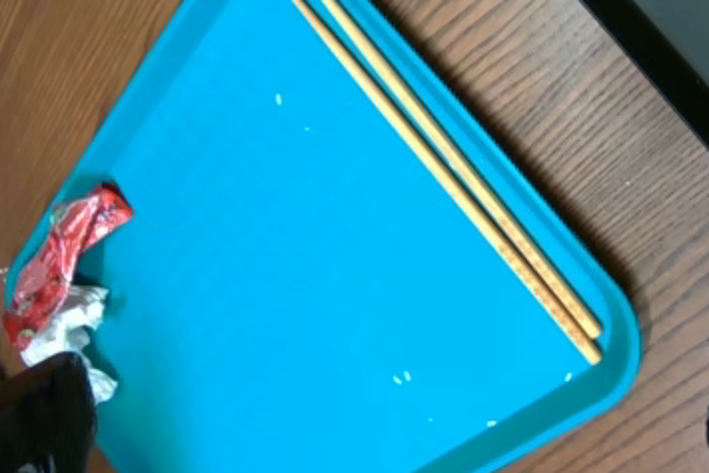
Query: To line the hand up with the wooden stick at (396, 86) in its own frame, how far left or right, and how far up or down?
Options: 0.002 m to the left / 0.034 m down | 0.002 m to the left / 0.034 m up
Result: 0.002 m to the left / 0.034 m down
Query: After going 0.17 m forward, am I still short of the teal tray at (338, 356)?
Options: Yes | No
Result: Yes
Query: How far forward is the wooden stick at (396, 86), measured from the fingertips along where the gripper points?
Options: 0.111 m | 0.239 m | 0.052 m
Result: 0.239 m
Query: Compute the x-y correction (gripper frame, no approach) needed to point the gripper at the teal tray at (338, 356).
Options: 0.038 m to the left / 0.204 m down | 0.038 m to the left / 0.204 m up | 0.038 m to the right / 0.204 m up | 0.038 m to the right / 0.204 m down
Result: 0.038 m to the left / 0.204 m down
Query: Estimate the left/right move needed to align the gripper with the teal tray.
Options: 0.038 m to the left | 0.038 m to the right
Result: 0.038 m to the left
